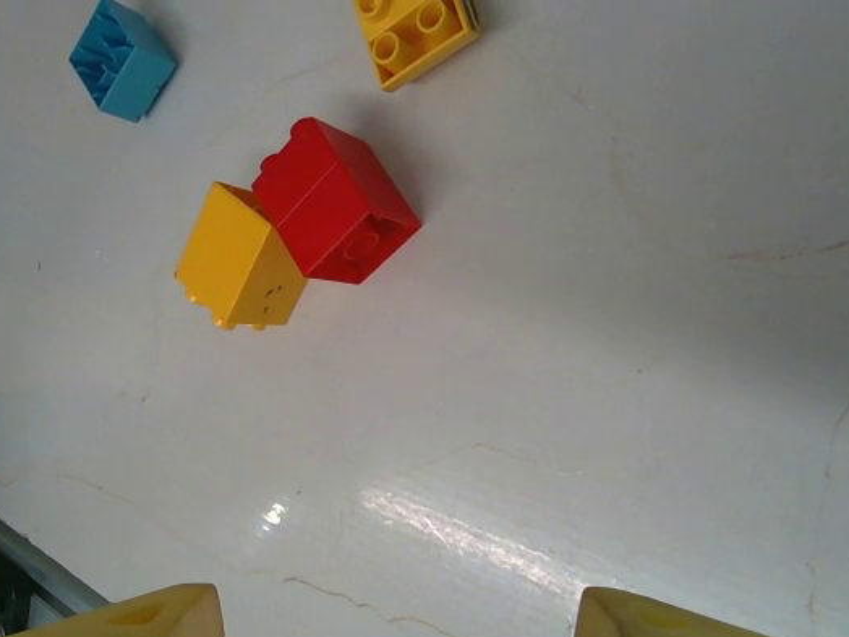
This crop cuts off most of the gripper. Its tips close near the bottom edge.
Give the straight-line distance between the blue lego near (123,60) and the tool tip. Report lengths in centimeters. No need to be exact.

26 cm

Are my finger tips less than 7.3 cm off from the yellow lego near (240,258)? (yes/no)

No

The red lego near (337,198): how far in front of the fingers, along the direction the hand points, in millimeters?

127 mm

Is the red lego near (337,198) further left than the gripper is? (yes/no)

Yes

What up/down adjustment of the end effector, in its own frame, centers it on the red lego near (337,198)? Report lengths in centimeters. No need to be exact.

4 cm up

